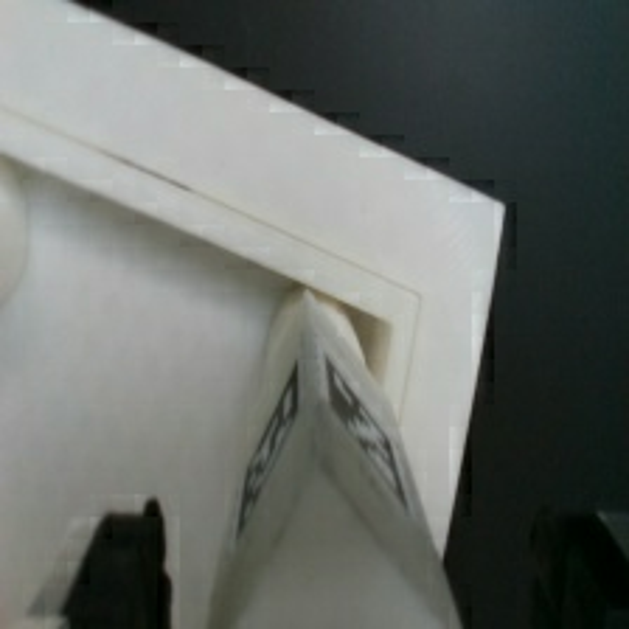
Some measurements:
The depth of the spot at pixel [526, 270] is 16.2 centimetres.
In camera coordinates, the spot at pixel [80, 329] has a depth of 15.3 centimetres.
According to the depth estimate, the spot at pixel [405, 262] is 13.0 centimetres from the camera.
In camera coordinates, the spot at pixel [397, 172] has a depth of 12.7 centimetres.
